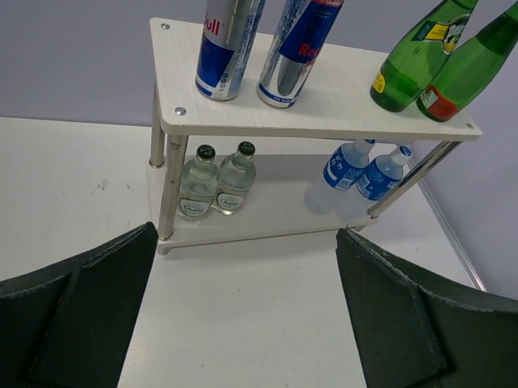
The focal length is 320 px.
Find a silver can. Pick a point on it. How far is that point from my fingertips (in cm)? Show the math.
Where the fingertips would meet: at (245, 233), depth ≈ 14.9 cm
Silver can: at (231, 19), depth ≈ 28.6 cm
Ahead = object depth − fingertip depth = 28.6 − 14.9 = 13.7 cm
Right of the fingertips ≈ -1.8 cm
Down from the fingertips ≈ -17.8 cm
Distance = √(ahead² + right² + down²) = √(13.7² + (-1.8)² + (-17.8)²) = 22.5 cm
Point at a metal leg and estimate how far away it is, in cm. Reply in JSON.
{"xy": [176, 141], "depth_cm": 35.7}
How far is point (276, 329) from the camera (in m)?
0.583
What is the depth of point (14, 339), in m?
0.064
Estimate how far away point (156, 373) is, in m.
0.490
